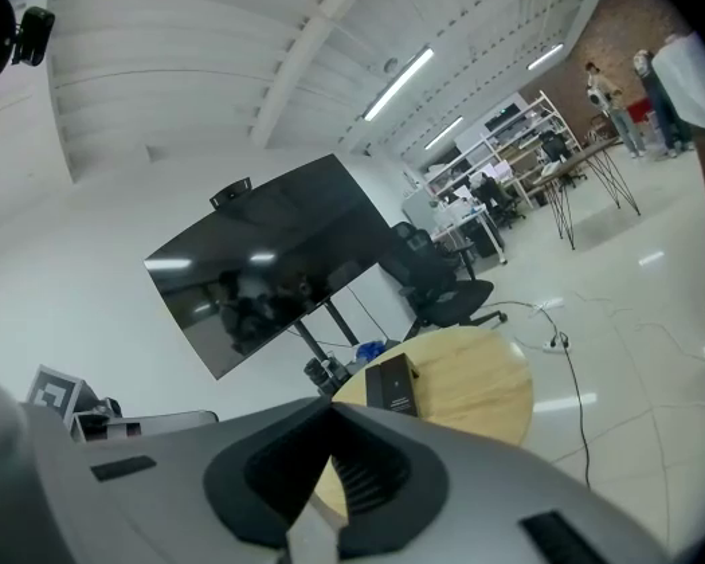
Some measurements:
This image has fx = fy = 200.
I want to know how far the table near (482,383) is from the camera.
The depth is 0.342 metres.
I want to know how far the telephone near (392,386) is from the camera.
The depth is 0.413 metres.
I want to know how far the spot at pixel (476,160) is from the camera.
The depth is 3.951 metres.
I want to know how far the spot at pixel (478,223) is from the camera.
The depth is 2.653 metres.
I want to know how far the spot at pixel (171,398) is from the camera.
The depth is 0.705 metres.
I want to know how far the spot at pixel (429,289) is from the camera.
The depth is 1.594 metres.
